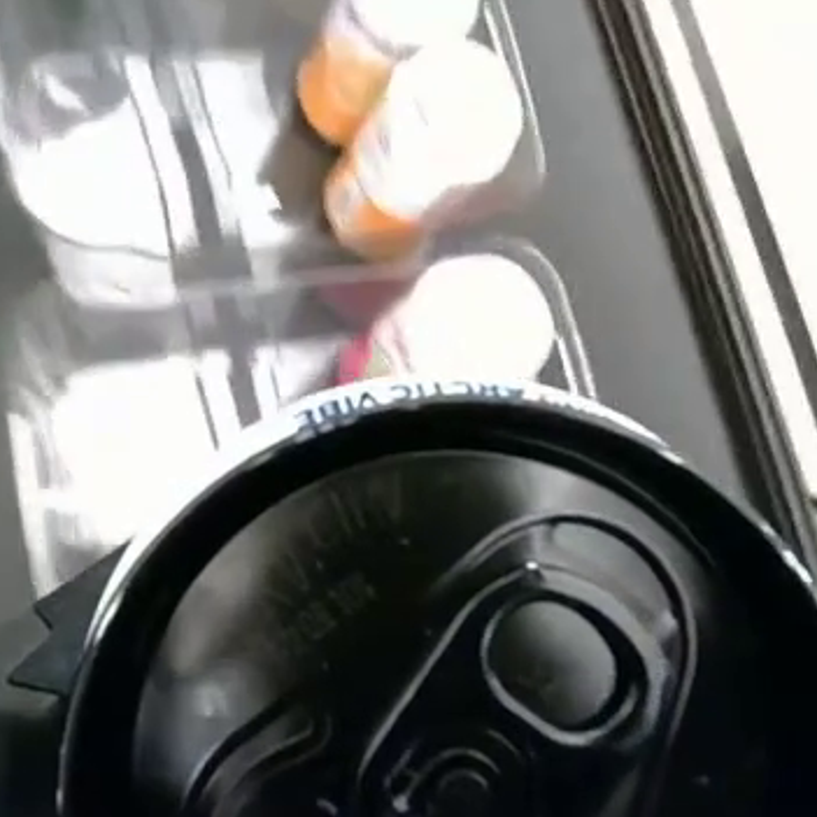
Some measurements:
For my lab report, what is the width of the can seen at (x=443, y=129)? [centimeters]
6.1 centimeters
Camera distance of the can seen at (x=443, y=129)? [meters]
0.339 meters
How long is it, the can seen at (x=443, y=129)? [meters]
0.130 meters
